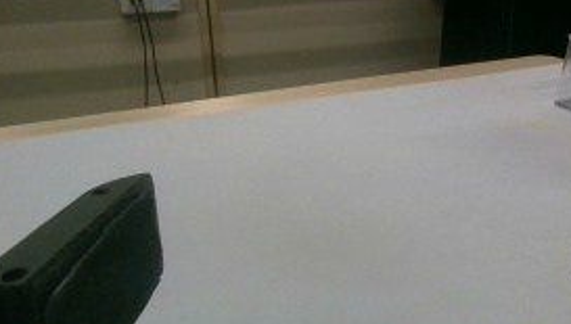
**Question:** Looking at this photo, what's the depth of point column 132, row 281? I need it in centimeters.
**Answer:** approx. 8.3 centimeters

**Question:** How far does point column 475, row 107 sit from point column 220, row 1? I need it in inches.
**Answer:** approx. 47.2 inches

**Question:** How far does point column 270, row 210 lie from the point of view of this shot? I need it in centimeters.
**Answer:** approx. 30.4 centimeters

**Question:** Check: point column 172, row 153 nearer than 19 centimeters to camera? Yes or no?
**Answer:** no

